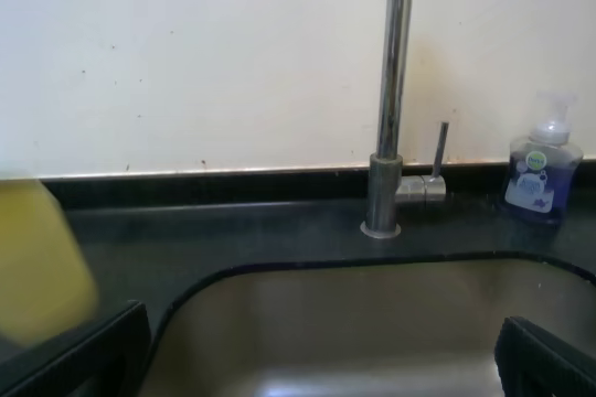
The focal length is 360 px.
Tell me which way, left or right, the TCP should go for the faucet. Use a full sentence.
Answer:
The faucet lies to the gripper's right.
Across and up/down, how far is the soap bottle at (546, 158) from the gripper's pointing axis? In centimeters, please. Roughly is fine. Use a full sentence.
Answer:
In gripper coordinates, pointing the fingers straight at the soap bottle at (546, 158) calls for a shift of 27 cm to the right and 9 cm down.
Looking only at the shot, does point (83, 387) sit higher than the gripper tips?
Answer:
No.
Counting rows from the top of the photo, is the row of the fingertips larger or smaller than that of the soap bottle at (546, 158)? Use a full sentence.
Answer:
The row number is larger for the fingertips.
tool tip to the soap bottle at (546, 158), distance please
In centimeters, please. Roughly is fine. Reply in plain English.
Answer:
Distance from the fingertips to the soap bottle at (546, 158): 45 cm.
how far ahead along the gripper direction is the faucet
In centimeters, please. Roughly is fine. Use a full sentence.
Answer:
The along-axis distance from the fingertips to the faucet works out to 30 cm.
